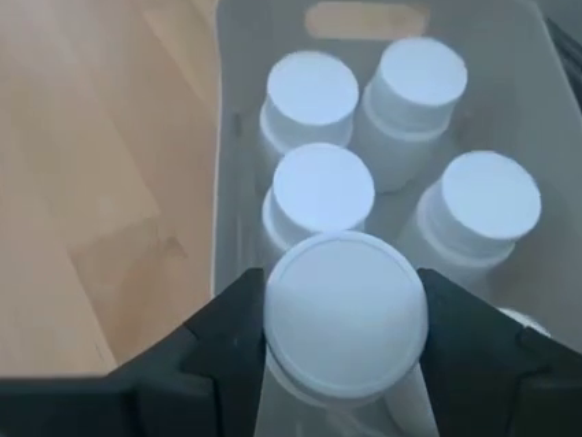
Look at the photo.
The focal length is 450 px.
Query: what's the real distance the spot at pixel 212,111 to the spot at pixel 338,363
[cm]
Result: 19.5 cm.
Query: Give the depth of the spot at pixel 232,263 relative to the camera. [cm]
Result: 19.9 cm.
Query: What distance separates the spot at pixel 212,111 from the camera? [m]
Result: 0.256 m.
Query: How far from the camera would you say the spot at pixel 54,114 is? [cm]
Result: 24.7 cm.
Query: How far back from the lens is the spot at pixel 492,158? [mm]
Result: 166 mm.
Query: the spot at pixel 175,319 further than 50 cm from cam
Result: No.
